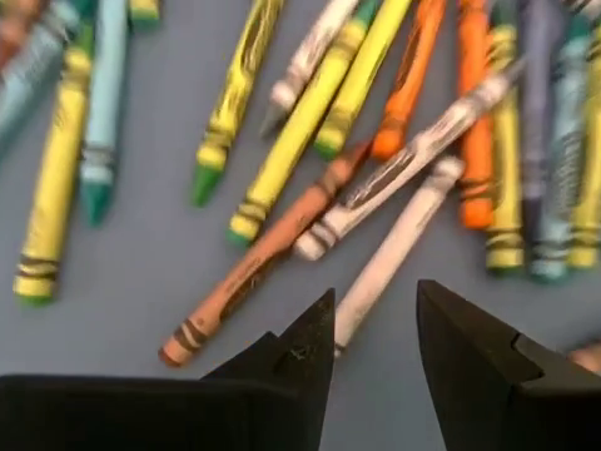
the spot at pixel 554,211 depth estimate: 11.8 centimeters.
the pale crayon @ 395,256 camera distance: 12.1 centimeters.
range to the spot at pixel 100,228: 13.2 centimeters.
